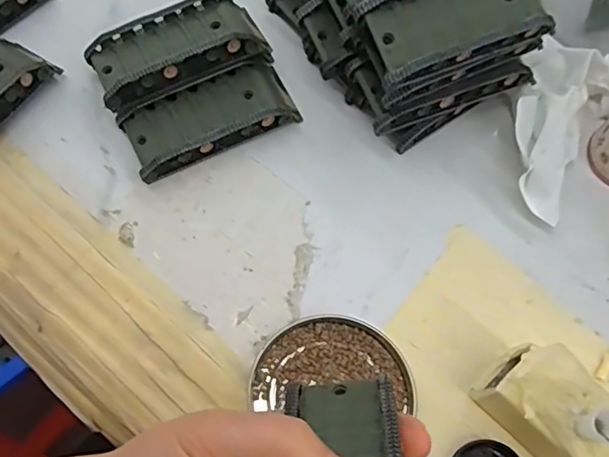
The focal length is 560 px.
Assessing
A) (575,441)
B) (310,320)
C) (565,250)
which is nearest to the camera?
(575,441)

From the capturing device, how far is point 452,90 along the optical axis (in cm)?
31.3

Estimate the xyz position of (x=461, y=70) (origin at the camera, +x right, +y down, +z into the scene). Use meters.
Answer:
(0.079, -0.079, 0.306)

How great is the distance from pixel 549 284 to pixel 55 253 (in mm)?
264

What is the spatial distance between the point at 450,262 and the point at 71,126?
23.0cm

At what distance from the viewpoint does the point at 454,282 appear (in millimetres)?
303

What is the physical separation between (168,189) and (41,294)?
89 mm

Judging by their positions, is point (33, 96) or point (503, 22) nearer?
point (503, 22)

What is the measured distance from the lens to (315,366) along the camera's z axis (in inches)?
10.94

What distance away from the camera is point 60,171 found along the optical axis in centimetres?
31.7

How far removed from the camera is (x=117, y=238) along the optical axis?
0.302m

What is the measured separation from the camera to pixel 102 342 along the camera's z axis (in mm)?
271

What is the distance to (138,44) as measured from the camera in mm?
328

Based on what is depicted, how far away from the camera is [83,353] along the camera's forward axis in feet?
0.885

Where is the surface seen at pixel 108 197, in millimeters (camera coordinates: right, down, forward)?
(-111, -17, 313)

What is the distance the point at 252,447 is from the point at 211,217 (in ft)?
0.513

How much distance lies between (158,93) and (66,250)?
0.100 meters

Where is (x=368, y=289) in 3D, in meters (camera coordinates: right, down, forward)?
(0.033, 0.033, 0.299)

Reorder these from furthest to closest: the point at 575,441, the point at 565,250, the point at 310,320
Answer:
the point at 565,250
the point at 310,320
the point at 575,441

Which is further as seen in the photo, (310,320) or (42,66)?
(42,66)

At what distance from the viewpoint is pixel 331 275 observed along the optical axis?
30.1 centimetres

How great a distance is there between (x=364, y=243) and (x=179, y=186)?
108 mm

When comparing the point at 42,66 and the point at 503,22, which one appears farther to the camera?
the point at 42,66
